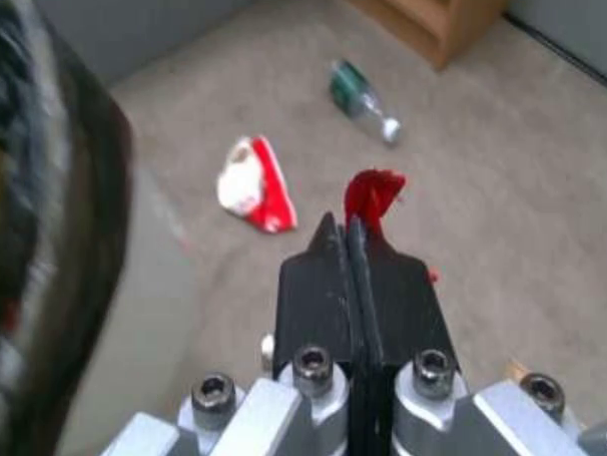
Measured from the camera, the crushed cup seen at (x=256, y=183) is 57.6 cm away.
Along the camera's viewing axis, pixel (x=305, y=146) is 62.5 cm out.
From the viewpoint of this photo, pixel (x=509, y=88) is 78.2 cm away.
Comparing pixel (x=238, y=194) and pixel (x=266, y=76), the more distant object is pixel (x=266, y=76).
